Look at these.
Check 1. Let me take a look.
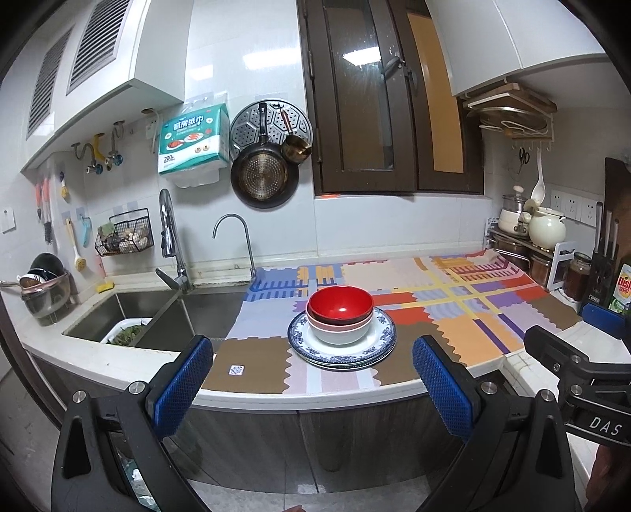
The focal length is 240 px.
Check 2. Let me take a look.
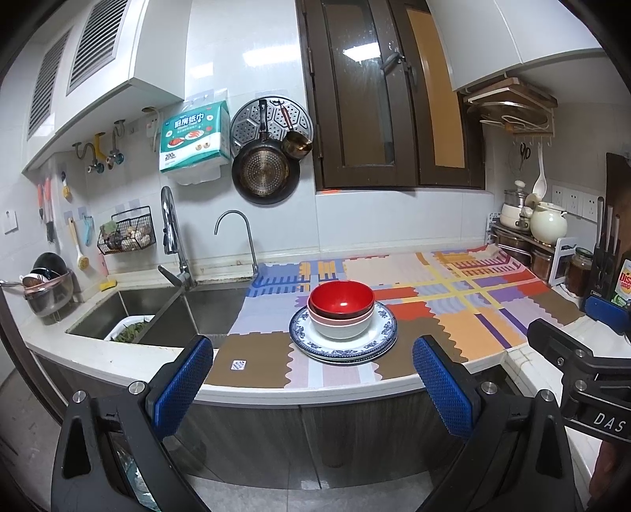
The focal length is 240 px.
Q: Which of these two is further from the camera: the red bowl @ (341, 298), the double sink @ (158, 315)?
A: the double sink
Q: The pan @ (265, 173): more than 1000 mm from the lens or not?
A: no
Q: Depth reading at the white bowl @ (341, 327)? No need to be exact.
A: roughly 398 mm
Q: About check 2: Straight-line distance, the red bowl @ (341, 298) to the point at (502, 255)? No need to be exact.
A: roughly 707 mm
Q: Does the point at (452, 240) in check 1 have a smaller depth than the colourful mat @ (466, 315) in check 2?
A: no
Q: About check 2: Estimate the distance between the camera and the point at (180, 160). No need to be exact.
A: roughly 599 mm
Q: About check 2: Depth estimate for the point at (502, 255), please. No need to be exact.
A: roughly 713 mm
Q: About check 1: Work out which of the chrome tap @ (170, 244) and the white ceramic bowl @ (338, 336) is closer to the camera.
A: the white ceramic bowl
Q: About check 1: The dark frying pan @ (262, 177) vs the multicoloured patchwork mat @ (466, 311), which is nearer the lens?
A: the multicoloured patchwork mat
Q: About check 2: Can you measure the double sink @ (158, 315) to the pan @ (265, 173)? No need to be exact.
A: roughly 548 mm
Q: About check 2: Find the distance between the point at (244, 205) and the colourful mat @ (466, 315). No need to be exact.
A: roughly 735 mm
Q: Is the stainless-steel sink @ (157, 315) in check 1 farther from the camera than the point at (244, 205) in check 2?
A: no
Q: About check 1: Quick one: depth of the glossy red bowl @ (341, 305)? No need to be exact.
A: roughly 471 mm
